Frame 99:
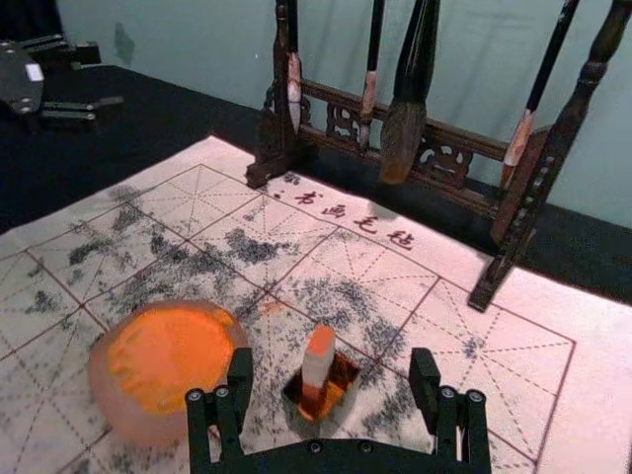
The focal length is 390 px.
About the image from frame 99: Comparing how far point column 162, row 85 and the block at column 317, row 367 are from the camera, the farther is point column 162, row 85.
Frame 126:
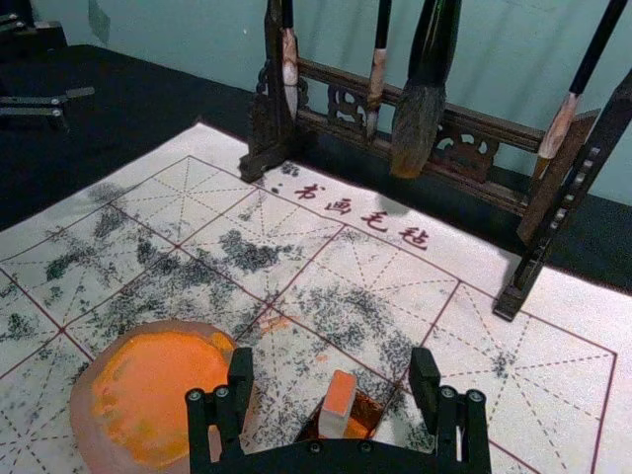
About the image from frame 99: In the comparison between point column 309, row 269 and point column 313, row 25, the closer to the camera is point column 309, row 269.
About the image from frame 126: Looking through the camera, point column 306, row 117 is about 34.4 centimetres away.
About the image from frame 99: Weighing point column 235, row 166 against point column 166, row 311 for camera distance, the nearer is point column 166, row 311.
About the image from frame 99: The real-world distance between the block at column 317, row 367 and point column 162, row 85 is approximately 62.5 centimetres.
